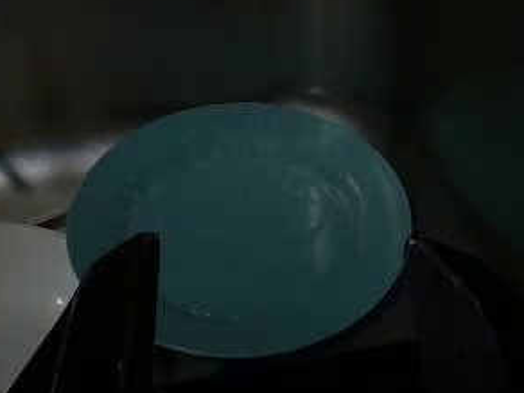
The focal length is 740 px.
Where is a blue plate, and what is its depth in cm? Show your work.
Position in the image: (282, 219)
Edge pixels: (69, 230), (410, 230)
Apparent span = 410 - 69 = 341 px
Physical span ≈ 20.0 cm
Distance = focal length * physical span / apparent span = 740 * 20.0 / 341 = 43.4 cm
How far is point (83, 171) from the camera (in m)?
0.504
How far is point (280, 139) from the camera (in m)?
0.498
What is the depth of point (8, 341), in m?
0.397
